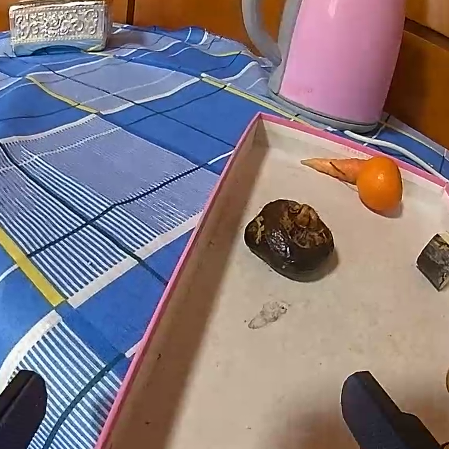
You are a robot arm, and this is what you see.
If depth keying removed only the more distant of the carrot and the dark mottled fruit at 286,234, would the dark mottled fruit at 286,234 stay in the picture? yes
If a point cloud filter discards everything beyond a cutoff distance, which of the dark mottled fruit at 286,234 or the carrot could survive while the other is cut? the dark mottled fruit
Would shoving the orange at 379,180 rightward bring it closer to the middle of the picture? no
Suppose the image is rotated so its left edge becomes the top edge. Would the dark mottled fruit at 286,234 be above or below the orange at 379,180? above
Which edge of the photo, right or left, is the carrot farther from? left
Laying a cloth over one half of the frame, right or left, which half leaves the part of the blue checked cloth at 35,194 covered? left
